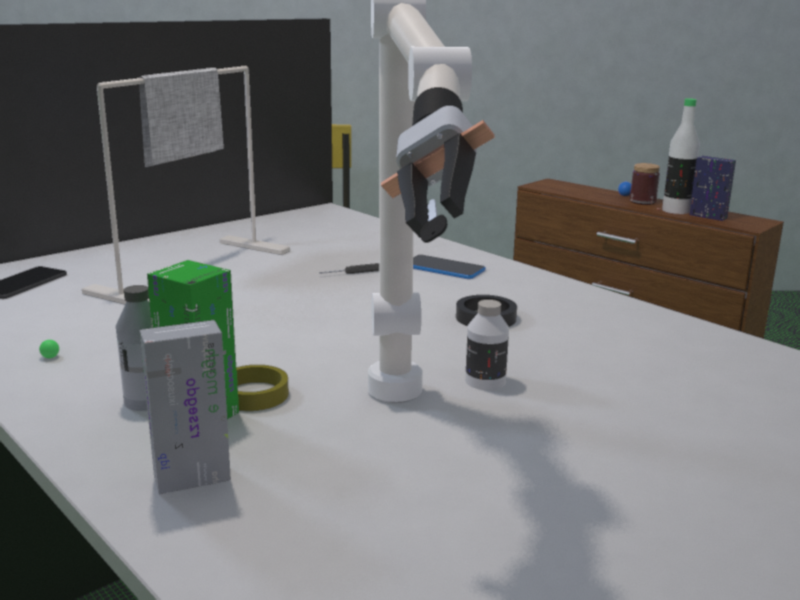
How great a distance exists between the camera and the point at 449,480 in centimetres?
96.1

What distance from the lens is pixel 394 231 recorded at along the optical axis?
1076 millimetres

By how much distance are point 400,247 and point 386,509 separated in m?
0.336

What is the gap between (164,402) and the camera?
0.894 metres

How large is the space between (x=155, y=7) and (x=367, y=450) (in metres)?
3.025

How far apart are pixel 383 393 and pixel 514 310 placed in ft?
1.161

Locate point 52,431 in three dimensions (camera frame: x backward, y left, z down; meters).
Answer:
(-1.053, 0.425, 0.161)

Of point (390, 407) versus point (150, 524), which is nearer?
point (150, 524)

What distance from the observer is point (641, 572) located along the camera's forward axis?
81.5 cm

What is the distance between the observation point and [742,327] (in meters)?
2.256

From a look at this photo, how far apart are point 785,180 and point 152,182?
307.8cm

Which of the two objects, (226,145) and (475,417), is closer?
(475,417)

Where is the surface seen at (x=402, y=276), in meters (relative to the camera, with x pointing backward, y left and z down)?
(-1.094, -0.003, -0.030)

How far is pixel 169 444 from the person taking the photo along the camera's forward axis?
35.90 inches

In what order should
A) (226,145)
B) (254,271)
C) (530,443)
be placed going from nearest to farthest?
(530,443) < (254,271) < (226,145)

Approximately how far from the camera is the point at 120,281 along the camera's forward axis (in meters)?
1.470

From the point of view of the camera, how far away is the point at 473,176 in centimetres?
383.1
